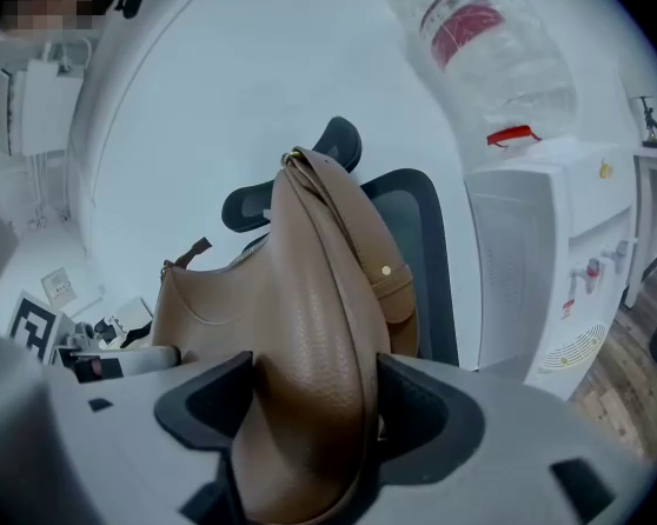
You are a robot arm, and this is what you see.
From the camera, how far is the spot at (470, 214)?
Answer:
~40.8 cm
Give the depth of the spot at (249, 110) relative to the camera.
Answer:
~41.3 cm
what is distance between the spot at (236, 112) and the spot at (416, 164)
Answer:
~55.2 cm
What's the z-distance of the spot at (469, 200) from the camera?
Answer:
~39.4 cm
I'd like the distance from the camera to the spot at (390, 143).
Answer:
~39.2 cm
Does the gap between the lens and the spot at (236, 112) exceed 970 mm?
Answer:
No
